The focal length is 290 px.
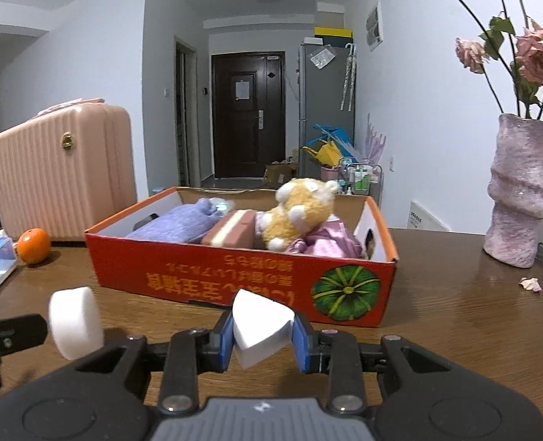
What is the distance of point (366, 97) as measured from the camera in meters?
2.206

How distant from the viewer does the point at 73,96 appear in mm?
2289

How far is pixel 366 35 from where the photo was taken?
188.7cm

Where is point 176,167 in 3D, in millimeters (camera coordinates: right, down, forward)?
(-1139, -660, 3322)

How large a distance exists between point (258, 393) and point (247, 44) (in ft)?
15.911

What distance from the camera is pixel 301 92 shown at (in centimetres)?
267.0

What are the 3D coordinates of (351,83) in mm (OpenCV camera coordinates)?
(793, -1377, 2588)

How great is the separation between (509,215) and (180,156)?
3623mm

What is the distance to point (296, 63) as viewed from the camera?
411.8cm

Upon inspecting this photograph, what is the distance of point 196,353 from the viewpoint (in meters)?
0.081

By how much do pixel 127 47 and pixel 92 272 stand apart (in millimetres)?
2748

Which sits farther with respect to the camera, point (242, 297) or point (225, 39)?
point (225, 39)

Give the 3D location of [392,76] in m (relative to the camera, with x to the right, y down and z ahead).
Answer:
(0.753, -0.923, 1.545)

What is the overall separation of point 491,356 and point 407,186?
1.354 meters

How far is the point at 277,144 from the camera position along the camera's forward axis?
459.4 cm

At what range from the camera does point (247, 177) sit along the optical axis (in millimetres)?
4727

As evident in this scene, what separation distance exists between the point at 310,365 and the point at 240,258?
0.160 m

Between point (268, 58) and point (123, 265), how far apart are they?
4.662m

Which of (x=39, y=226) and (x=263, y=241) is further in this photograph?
(x=39, y=226)

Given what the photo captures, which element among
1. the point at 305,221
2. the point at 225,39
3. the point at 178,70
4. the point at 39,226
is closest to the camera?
the point at 305,221

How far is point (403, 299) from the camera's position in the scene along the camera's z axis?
287mm

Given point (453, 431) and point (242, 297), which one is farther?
point (242, 297)

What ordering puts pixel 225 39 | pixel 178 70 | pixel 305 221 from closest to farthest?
pixel 305 221, pixel 178 70, pixel 225 39
